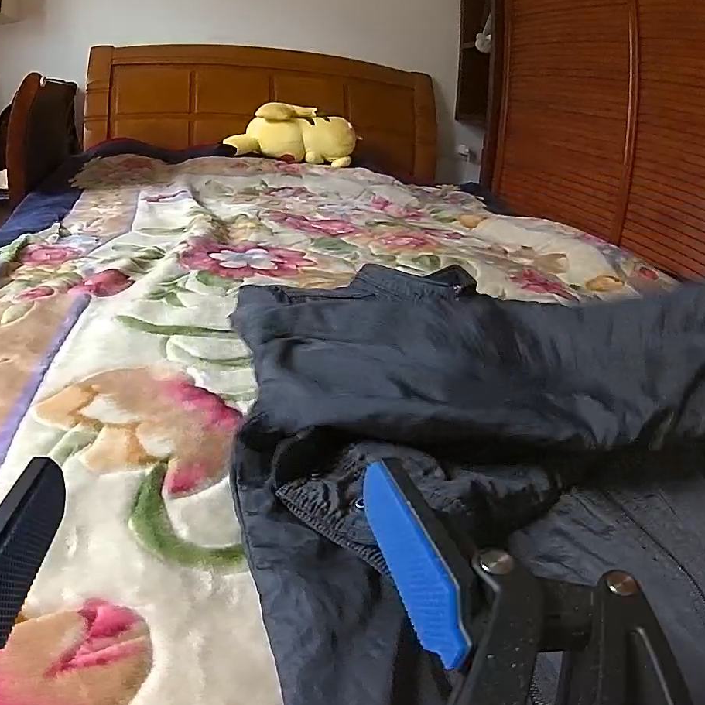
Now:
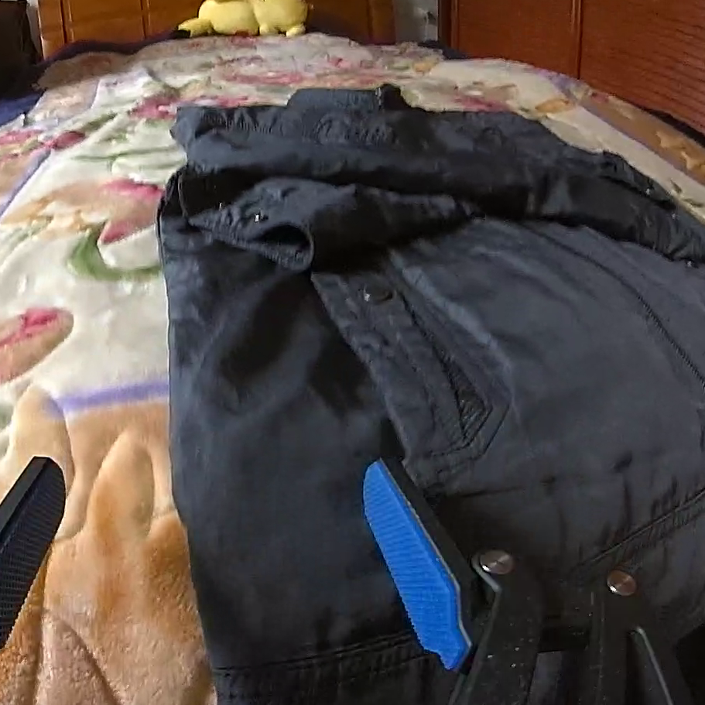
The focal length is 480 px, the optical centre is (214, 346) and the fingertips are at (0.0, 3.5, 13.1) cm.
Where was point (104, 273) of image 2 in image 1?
[175, 551]
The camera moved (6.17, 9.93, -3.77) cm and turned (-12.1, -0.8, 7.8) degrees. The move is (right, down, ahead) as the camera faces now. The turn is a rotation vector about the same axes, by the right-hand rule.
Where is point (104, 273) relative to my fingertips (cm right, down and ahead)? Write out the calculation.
In image 1: (175, 551)
Lens distortion: too large to triangulate
Depth by eye ≈ 27.9 cm
Right of the camera ≈ -6.6 cm
Down from the camera ≈ -4.3 cm
From the fingertips = (right, down, depth) − fingertips = (-6.6, -4.3, 27.9) − (0.0, 3.5, 13.1) = (-6.6, -7.8, 14.8) cm
Between the fingers? no
